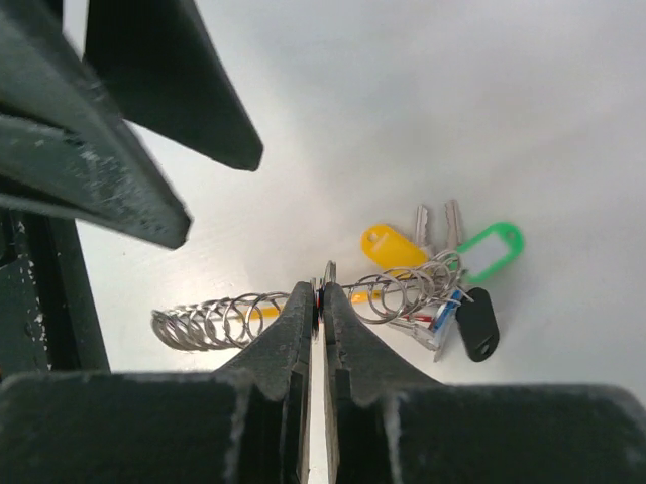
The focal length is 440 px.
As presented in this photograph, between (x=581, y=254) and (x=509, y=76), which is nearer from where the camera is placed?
(x=581, y=254)

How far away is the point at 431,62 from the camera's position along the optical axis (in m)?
0.29

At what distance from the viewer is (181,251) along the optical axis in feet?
0.97

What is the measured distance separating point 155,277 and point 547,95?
0.919 feet

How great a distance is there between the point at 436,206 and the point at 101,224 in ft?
0.64

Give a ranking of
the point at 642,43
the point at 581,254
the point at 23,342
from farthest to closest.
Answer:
the point at 23,342
the point at 642,43
the point at 581,254

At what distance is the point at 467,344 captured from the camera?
23.8cm

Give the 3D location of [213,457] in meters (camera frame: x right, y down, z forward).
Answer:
(-0.008, 0.015, 0.030)

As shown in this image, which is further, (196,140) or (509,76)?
(509,76)

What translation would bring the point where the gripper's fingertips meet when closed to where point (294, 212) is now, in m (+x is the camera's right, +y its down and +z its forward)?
(-0.017, -0.037, 0.136)

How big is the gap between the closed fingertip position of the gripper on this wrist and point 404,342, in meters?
0.12

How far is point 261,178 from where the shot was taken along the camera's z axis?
29.6 cm

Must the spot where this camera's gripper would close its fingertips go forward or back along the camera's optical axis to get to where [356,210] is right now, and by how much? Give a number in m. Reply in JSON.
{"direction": "forward", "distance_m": 0.126}

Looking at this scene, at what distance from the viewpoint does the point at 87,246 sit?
12.37 inches

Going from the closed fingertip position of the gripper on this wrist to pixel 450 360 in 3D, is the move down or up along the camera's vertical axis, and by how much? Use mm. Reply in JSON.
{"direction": "down", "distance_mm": 49}

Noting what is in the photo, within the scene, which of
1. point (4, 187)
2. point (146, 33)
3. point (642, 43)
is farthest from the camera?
point (642, 43)

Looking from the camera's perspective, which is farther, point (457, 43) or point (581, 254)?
point (457, 43)

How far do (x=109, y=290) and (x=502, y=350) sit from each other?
256 mm

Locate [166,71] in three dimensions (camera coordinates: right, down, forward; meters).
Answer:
(-0.059, -0.065, 0.164)

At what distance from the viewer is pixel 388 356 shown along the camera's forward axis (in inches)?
3.37

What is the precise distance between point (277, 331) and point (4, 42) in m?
0.09

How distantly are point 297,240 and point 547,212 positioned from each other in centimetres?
15.0

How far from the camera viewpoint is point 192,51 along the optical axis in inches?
6.25

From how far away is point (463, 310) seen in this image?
0.24 metres

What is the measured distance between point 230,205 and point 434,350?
6.35 inches

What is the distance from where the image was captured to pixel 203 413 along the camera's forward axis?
0.03 metres

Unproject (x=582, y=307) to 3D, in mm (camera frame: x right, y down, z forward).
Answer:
(141, 35, 233)
